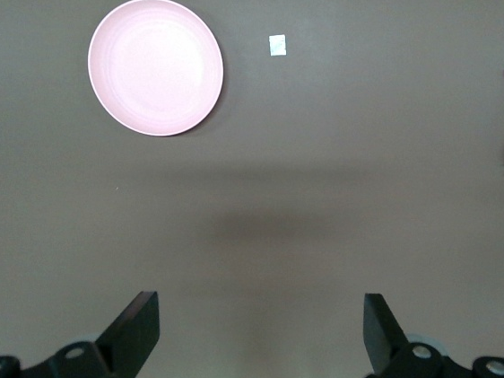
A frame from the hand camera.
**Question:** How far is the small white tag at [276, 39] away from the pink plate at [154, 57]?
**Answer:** approx. 0.189 m

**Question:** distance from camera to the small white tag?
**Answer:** approx. 0.532 m

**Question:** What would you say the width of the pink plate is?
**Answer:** approx. 0.198 m

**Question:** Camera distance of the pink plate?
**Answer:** approx. 0.530 m

